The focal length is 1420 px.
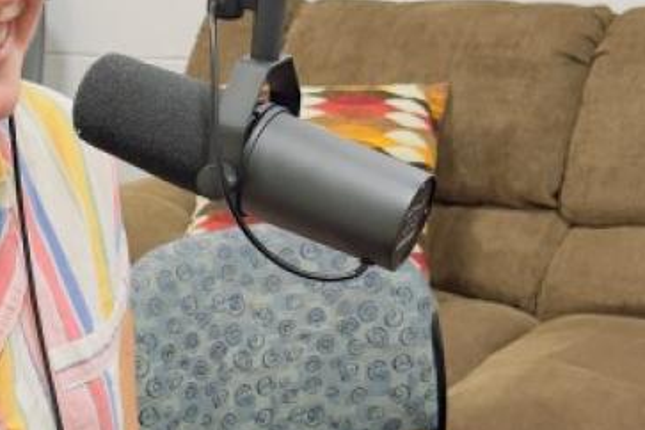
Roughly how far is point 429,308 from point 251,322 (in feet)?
0.84

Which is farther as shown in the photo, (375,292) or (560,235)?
(560,235)

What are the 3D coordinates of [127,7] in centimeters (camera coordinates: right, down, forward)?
(-49, -52, 355)

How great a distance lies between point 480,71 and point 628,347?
2.15 ft

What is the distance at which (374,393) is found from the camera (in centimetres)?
197

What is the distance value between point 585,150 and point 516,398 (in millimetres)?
645

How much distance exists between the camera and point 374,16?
9.82 feet

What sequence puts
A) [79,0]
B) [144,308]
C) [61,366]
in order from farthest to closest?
1. [79,0]
2. [144,308]
3. [61,366]

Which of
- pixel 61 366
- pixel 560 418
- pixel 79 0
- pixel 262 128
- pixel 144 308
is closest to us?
pixel 262 128

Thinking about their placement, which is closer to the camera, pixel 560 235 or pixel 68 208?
pixel 68 208

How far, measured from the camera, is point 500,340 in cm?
262

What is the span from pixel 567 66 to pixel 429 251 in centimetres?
44

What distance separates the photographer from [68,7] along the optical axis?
363cm

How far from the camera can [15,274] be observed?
45.6 inches

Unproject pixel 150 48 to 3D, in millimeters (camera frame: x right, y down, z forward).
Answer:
(-429, -416, 3531)

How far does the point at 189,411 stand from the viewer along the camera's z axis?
1.85 metres

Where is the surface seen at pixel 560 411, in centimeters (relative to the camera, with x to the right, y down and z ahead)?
(36, 30, 226)

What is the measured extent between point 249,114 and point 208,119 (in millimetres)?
39

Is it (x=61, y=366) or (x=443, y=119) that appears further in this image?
(x=443, y=119)

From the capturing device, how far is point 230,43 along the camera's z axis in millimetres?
1298

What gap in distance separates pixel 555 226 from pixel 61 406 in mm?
1765

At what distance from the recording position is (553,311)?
8.97 feet

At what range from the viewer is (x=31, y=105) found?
51.1 inches
